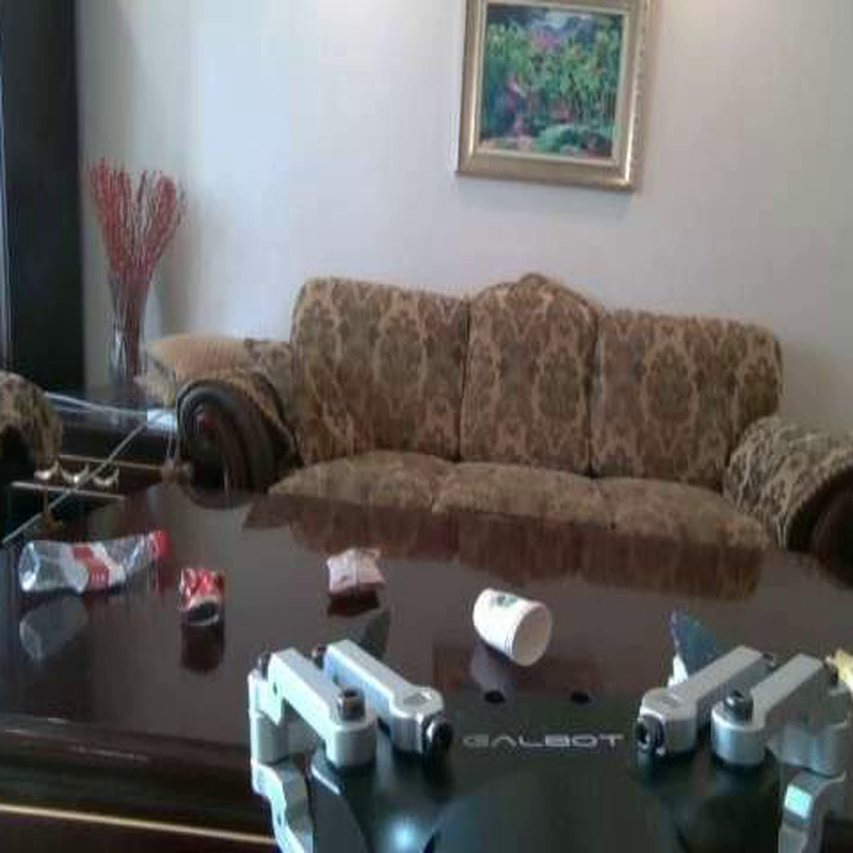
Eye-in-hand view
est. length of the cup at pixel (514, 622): 11.5 cm
